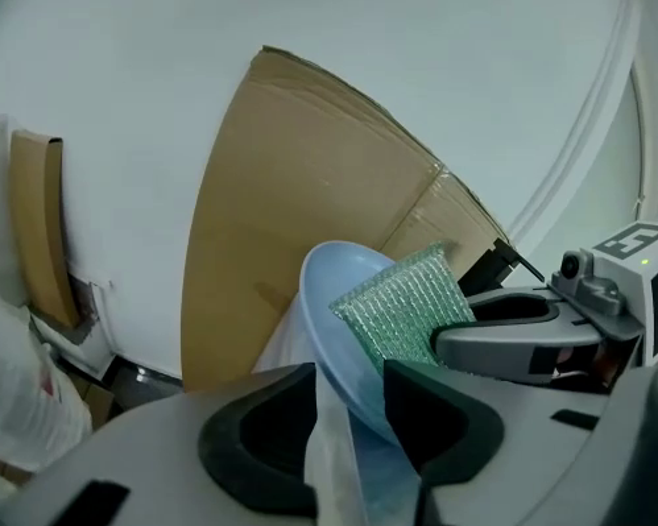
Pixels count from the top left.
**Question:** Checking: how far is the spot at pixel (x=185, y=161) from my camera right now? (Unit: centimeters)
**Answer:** 24.2 cm

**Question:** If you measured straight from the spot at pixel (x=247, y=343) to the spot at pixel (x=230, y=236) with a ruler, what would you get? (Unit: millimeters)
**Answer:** 269 mm

